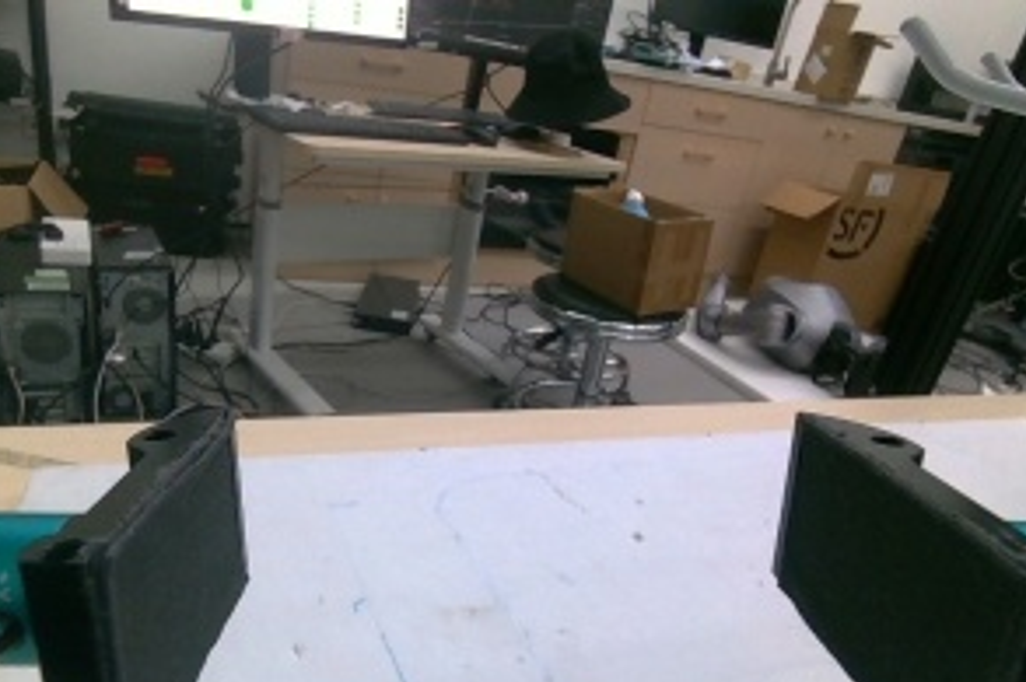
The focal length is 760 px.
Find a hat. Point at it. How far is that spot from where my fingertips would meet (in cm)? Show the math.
Where the fingertips would meet: pixel (502, 470), depth ≈ 11.4 cm
Hat: pixel (569, 96), depth ≈ 160.6 cm
Ahead = object depth − fingertip depth = 160.6 − 11.4 = 149.2 cm
Right of the fingertips ≈ 26.7 cm
Down from the fingertips ≈ -69.5 cm
Distance = √(ahead² + right² + down²) = √(149.2² + 26.7² + (-69.5)²) = 166.7 cm
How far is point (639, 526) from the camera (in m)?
0.39
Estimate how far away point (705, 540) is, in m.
0.38
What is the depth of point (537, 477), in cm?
41.7
